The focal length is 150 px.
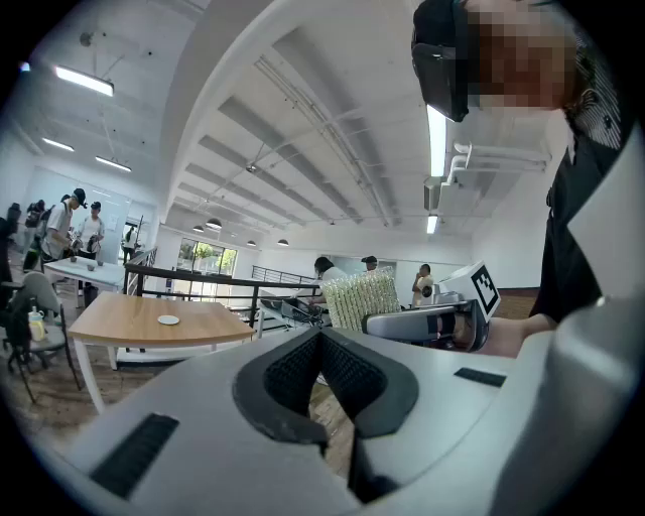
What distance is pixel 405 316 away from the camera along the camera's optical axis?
13.6cm

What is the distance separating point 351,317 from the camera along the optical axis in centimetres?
16.1

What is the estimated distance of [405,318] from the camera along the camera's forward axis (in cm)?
13.6

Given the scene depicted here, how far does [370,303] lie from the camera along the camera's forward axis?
16.3 centimetres

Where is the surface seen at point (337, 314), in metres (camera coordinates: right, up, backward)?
(0.017, -0.066, -0.162)

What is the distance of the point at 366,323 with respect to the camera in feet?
0.492

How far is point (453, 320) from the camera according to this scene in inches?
5.06

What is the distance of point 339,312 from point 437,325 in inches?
4.26

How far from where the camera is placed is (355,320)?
0.521 ft

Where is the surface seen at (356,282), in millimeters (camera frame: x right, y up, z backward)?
(39, -31, -169)

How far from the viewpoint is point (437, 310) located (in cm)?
13.2

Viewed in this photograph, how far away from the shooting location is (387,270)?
17.7 cm

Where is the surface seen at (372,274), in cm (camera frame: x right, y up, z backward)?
(6.0, -2.3, -17.3)
